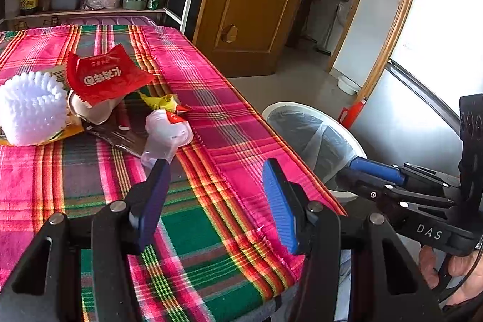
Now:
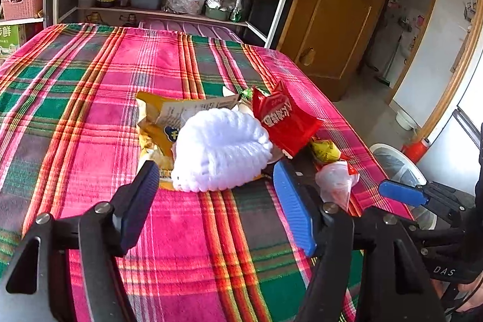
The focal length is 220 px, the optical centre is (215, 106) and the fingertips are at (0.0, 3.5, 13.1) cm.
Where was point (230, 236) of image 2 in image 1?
[51, 185]
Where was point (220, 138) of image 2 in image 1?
[26, 96]
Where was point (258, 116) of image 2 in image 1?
[76, 77]
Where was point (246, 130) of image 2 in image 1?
[41, 85]
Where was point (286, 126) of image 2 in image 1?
[110, 84]
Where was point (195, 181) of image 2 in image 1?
[13, 134]
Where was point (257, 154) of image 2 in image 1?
[45, 103]
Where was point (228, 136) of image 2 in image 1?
[31, 93]
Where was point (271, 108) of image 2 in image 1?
[93, 69]
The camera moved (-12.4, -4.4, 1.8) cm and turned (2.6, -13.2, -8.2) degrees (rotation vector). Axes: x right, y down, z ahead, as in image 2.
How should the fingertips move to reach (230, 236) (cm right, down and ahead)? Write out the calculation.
Same point in image 1: (51, 185)
Lens distortion: too large to triangulate
Estimated depth ≈ 14.6 cm
Right of the camera ≈ 1.2 cm
Down from the camera ≈ 9.8 cm
Offset = (right, down, depth) - fingertips = (1.2, 9.8, 14.6) - (0.0, 3.5, 13.1) = (1.2, 6.3, 1.5) cm
Between the fingers? no
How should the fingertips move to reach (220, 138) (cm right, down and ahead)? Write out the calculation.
Same point in image 1: (26, 96)
Lens distortion: too large to triangulate
Estimated depth ≈ 14.0 cm
Right of the camera = (x - centre x) · depth / focal length = (220 - 215) · 14.0 / 220 = 0.3 cm
Down from the camera = (y - centre y) · depth / focal length = (138 - 106) · 14.0 / 220 = 2.0 cm
Offset = (right, down, depth) - fingertips = (0.3, 2.0, 14.0) - (0.0, 3.5, 13.1) = (0.3, -1.5, 0.9) cm
Between the fingers? maybe
